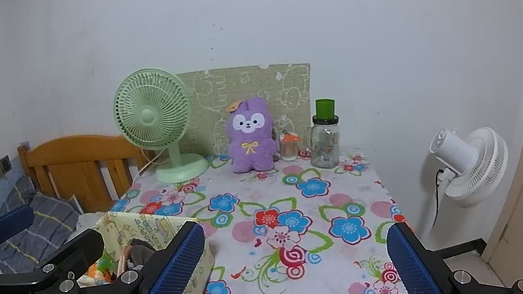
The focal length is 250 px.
Prompt: Which side of the white fan at column 475, row 161, right or left from the camera's view, is nearer to the purple plush toy for a hand to reach in?
Response: left

Prompt: Suppose a straight sweep across the picture passes the green lid and then the green desk fan at column 152, row 106. Does it end on the left or right side?
Response: left

Prompt: If only the right half of the picture were blacked out, would the green desk fan at column 152, row 106 be mostly blacked out too?
Response: no

Prompt: From the camera's view, to catch the purple plush toy before it topples sideways into the white fan at column 475, row 161, put the support on its right or left side?
Response: right

